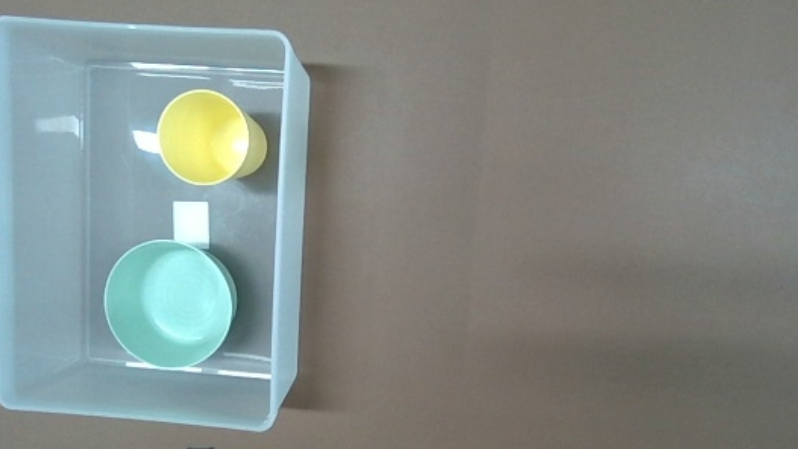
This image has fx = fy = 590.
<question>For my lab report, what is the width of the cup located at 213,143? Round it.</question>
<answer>About 8 centimeters.</answer>
